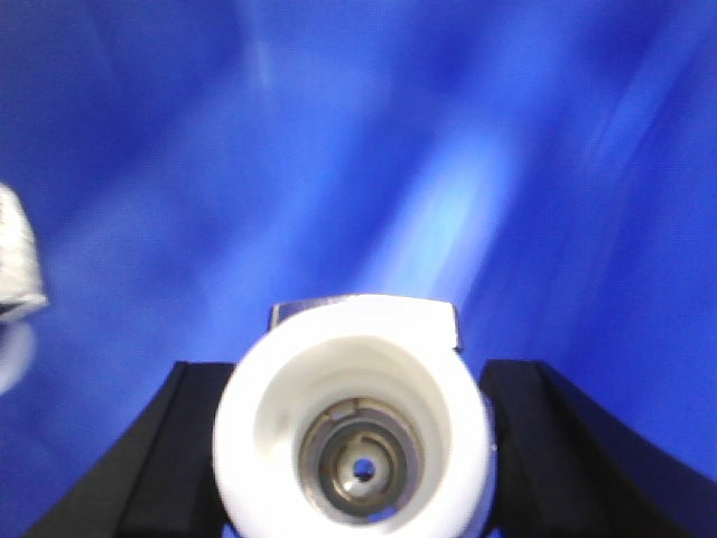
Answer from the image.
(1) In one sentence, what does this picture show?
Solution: A white round part with a metal-ringed hole sits between two black pieces at the bottom, against a blurry, shiny blue background, with a pale silvery object partly visible at the left edge.
(2) I need the actual distance from the point at pixel column 504, row 168 to point column 49, row 46, not the on-screen one. (Unit: cm) Leave out the unit.
Solution: 27.5
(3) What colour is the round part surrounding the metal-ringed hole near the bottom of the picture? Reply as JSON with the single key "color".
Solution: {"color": "white"}
(4) What is the distance between the camera and point column 126, row 126 (cm)? Leave out the unit.
Solution: 34.7
(5) Answer this for the image: the point at pixel column 504, row 168 closer to the camera than point column 19, row 435?
Solution: no
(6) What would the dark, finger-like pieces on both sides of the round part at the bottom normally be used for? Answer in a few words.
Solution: gripping objects
